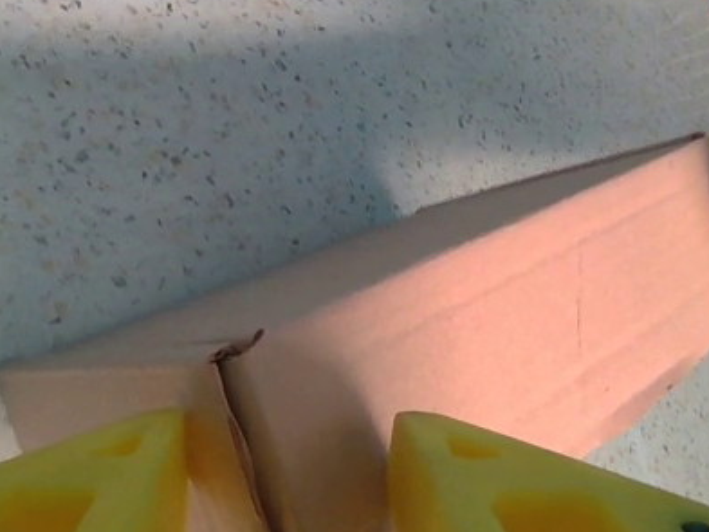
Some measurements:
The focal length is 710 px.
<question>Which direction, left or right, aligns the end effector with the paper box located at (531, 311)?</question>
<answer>right</answer>
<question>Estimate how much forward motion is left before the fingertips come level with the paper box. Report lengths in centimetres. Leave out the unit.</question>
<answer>3</answer>
